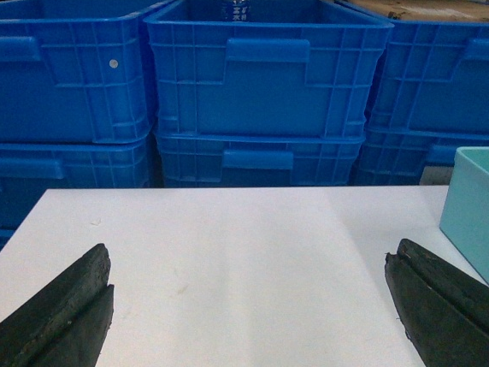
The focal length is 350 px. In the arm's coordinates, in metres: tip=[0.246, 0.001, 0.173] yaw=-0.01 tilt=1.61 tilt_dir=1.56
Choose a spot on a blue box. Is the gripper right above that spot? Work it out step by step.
Blue box: at (468, 204)
Spot straight below the gripper: below the picture
Error right in the picture ≈ 0.248 m
Error up in the picture ≈ 0.218 m
Picture right, in the arm's axes = (cos(yaw), sin(yaw)) = (cos(-0.01), sin(-0.01)) = (1.000, -0.010)
Picture up, in the arm's axes = (-sin(yaw), cos(yaw)) = (0.010, 1.000)
Move = error right * picture right + error up * picture up = 0.248 * (1.000, -0.010) + 0.218 * (0.010, 1.000) = (0.250, 0.216) m
Target = tip + move = (0.246, 0.001) + (0.250, 0.216) = (0.496, 0.217) m
Distance to move = sqrt(0.250^2 + 0.216^2) = 0.330 m
Lined up (within 0.02 m)? 0.330 >= 0.02, so no
